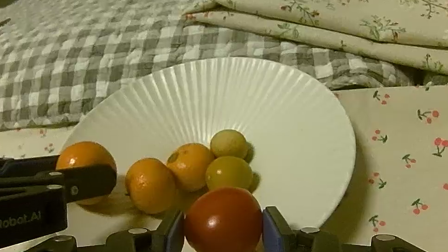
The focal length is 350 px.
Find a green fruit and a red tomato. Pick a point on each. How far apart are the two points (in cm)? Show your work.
Green fruit: at (231, 143), depth ≈ 24.3 cm
Red tomato: at (223, 225), depth ≈ 13.1 cm
Difference across the image ≈ 2.9 cm
Depth difference = 24.3 − 13.1 = 11.2 cm
Straight-line distance = √(difference across the image² + depth difference²) = √(2.9² + 11.2²) = 11.6 cm
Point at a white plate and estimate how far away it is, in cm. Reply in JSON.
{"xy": [297, 128], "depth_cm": 24.2}
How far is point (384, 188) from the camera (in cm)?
21.3
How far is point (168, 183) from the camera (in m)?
0.213
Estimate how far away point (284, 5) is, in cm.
30.6
